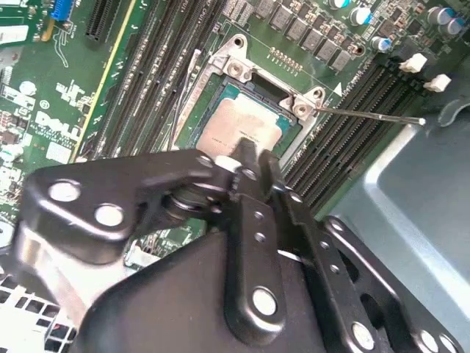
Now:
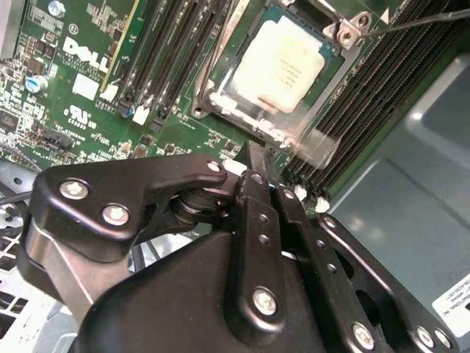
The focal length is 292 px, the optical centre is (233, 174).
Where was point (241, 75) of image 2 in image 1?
[205, 143]
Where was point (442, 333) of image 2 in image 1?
on the gripper
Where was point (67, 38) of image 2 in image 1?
[39, 112]
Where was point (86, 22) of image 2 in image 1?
[56, 98]
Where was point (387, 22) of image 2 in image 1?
[340, 94]
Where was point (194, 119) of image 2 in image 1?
hidden
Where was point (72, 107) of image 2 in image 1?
hidden
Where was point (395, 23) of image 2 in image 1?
[348, 96]
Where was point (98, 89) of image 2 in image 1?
[70, 155]
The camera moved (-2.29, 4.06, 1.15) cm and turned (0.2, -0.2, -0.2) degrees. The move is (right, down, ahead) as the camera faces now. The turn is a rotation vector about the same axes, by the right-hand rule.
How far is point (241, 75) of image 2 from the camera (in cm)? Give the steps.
Match in image 1: (205, 143)
Lens distortion: small
Without the rotation = (205, 143) rotated by (-0.2, 0.2, 0.2) degrees = (206, 144)
Parallax in y = 144 - 75 = 69 px
Pixels from centre = 144 - 174 = -30 px
Depth = (focal length * move down - pixels from centre * move ahead) / parallax = (292 * 4.06 - (-30) * 1.15) / 69 = (1185.52 - (-34.5)) / 69 = 1220.02 / 69 = 17.7 cm
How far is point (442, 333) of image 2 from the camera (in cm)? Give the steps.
Match in image 1: it moves with the camera, so can't triangulate
Depth by eye: about 8.6 cm
